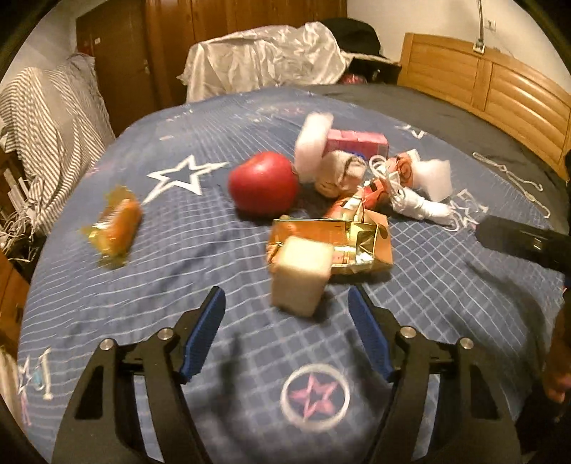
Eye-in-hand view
Could you estimate how far the foam cube at (300, 280) is from the camera?

~12.7 cm

I'm about to grab the foam cube at (300, 280). How wide is it?

~3.4 cm

Which is the more faraway one, the gold carton at (343, 246) or the bed at (200, 228)?

the bed

In three-dimensional space, how far apart are the bed at (200, 228) and the red ball at (264, 184)?

~8.1 cm

Camera distance of the red ball at (264, 184)?

~20.8 cm

